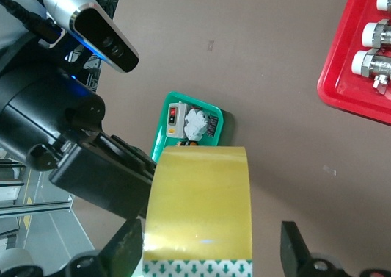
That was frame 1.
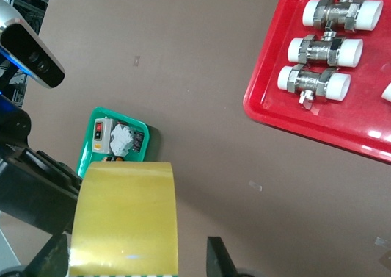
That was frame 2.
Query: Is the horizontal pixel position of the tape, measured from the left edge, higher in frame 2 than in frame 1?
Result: no
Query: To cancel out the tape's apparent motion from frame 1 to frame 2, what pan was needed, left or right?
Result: left
